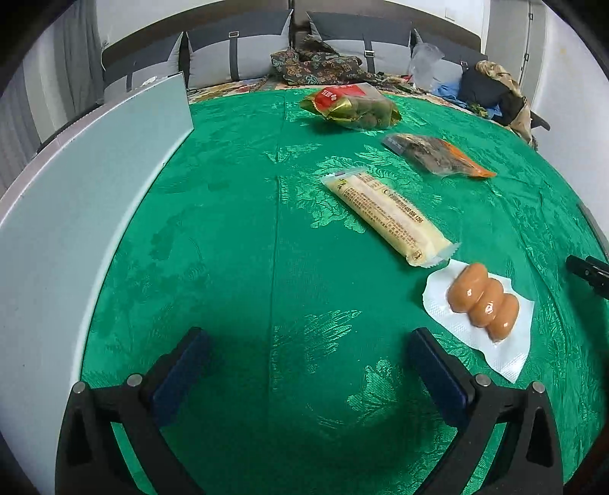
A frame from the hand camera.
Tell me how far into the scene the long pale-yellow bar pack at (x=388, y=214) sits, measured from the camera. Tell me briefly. It's 140 millimetres away.
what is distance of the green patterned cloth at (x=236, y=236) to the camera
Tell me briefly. It's roughly 150 millimetres from the lens.
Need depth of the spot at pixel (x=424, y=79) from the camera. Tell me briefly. The spot at pixel (x=424, y=79) sits about 827 millimetres away.
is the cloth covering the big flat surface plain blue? No, it's green with a leafy pattern.
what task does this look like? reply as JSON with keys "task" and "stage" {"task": "probably picking up or moving items on the cloth", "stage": "gripper open, nothing grasped yet"}
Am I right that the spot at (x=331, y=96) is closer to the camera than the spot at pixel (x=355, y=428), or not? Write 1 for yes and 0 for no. 0
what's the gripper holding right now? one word Nothing
